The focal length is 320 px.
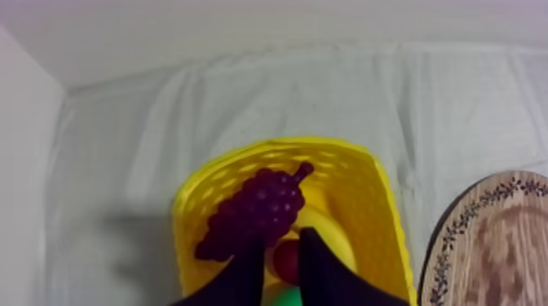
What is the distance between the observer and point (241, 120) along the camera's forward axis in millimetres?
431

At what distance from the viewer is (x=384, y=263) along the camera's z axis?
28.3 cm

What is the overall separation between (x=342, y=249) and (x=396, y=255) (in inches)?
2.85

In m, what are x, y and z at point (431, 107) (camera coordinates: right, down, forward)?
(0.226, -0.069, 0.407)

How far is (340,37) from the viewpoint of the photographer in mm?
449

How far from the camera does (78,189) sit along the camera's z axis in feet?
1.361

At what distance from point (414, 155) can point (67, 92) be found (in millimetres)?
586

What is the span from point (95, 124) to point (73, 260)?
0.725 ft

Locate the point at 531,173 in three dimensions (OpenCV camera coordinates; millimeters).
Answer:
(381, 27, 350)

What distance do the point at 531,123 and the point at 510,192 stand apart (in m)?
0.143

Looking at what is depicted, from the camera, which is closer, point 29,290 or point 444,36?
point 29,290

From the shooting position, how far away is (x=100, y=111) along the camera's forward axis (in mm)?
462

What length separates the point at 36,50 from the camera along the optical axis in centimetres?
37.5

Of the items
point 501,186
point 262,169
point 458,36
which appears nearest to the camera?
point 262,169

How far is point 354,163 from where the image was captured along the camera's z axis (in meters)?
0.295

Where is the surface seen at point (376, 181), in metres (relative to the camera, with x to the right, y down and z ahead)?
(0.095, 0.024, 0.281)

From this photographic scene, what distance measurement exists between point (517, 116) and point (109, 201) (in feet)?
2.084

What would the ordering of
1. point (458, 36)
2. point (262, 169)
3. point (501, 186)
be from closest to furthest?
point (262, 169) < point (501, 186) < point (458, 36)

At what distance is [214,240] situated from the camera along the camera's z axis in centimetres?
27.7

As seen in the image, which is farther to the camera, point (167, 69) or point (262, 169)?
point (167, 69)

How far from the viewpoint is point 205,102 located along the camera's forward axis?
448mm

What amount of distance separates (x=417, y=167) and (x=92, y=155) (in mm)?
472
